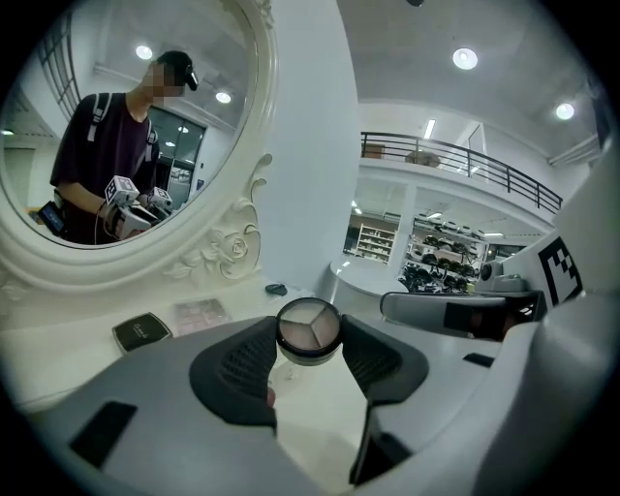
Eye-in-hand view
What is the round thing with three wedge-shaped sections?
A makeup compact, probably eyeshadow
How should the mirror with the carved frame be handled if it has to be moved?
Gently, with both hands, as glass can break
Which is the closer of the two, the point at x=256, y=360 or the small round compact at x=308, y=328? Use a full sentence.
When the point at x=256, y=360 and the small round compact at x=308, y=328 are compared by distance to the camera, the closer is the point at x=256, y=360.
please estimate depth for the point at x=330, y=255
Use a full sentence.
Along the camera's viewing axis, the point at x=330, y=255 is 120.0 cm out.
Along the viewing direction, how far away is the pink eyeshadow palette at x=202, y=312? Use a full sentence.
The pink eyeshadow palette at x=202, y=312 has a depth from the camera of 19.5 cm.
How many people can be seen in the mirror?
One
